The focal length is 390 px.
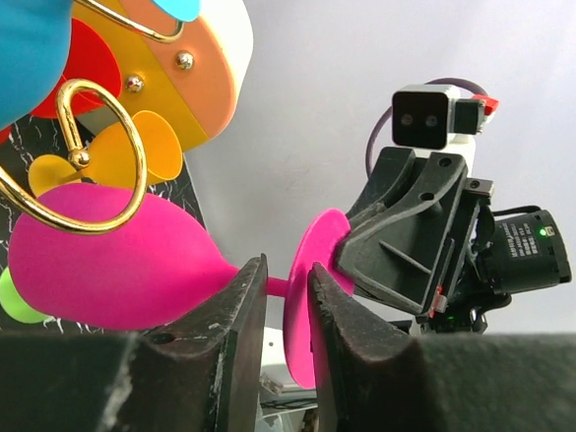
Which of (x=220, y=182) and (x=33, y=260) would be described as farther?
(x=220, y=182)

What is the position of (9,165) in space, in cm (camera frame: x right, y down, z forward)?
(-31.8, -5.7, 43.7)

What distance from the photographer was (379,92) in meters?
0.669

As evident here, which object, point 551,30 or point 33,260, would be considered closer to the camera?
point 33,260

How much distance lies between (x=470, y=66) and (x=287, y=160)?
1.157 ft

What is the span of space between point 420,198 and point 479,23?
0.526 meters

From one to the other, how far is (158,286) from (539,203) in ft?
2.125

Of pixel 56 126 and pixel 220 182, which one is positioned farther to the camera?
pixel 220 182

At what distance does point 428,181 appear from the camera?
0.748 feet

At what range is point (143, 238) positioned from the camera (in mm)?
174

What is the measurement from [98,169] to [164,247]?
308mm

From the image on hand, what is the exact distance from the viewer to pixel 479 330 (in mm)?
343

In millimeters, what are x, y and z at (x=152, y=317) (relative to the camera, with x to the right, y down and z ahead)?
(-59, 44, 167)

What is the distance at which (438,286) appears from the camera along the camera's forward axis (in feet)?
0.737

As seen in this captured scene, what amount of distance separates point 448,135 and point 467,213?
5.8cm

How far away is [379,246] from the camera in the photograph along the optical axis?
0.636ft

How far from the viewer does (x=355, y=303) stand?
0.323 ft

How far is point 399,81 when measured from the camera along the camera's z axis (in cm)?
65.4

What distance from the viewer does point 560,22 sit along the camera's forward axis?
0.559m

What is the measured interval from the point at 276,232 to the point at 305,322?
0.649 meters

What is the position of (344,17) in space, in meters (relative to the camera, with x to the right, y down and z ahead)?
(0.098, -0.346, 0.668)

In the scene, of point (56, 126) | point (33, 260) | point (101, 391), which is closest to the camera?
point (101, 391)

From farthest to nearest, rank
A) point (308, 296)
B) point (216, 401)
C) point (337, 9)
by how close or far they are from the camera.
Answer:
point (337, 9), point (308, 296), point (216, 401)
